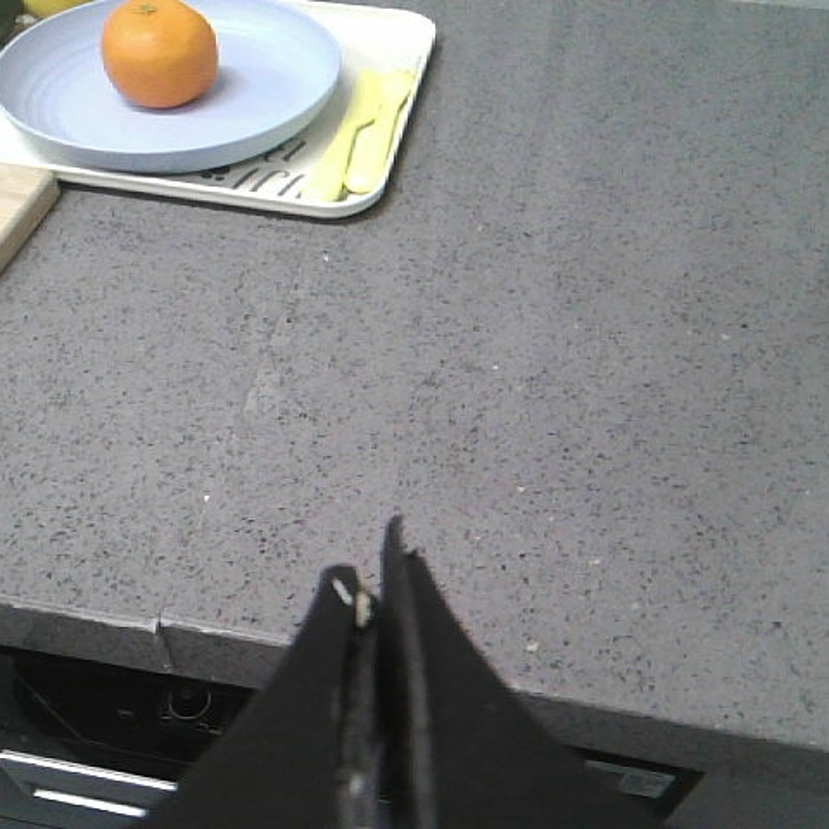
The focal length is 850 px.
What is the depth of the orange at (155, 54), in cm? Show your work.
Physical size ~ 7.1 cm
Opposite edges: (102, 54), (216, 54)
Size in pixels = 216 - 102 = 114 px
Distance = focal length * physical size / size in pixels = 850 * 7.1 / 114 = 52.9 cm
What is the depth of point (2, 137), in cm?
55.3
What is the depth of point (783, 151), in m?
0.549
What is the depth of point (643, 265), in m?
0.469
